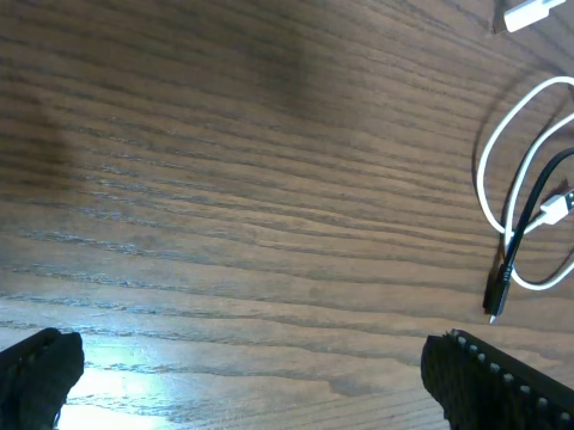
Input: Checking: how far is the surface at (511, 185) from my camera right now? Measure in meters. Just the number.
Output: 0.236
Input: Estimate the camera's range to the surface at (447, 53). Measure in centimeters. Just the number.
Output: 19.5
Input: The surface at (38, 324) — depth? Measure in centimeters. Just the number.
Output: 12.7
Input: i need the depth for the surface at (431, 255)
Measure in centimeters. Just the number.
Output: 21.4
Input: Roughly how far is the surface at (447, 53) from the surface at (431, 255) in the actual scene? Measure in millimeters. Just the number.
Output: 102
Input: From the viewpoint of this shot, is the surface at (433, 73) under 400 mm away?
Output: Yes
